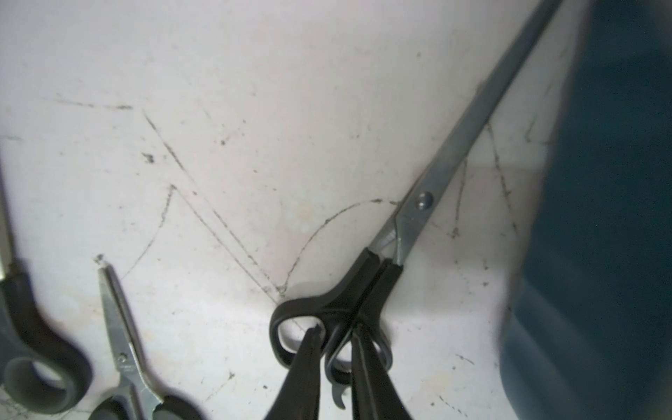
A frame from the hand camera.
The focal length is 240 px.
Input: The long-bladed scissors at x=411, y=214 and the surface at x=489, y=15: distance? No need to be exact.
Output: It's about 6 cm.
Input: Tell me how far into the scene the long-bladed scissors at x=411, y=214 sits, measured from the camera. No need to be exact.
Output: That's 9 cm.
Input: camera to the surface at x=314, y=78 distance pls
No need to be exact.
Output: 7 cm from the camera.
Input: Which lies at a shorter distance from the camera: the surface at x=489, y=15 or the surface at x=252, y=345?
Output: Should be the surface at x=489, y=15.
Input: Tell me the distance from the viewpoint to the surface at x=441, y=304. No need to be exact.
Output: About 10 cm.
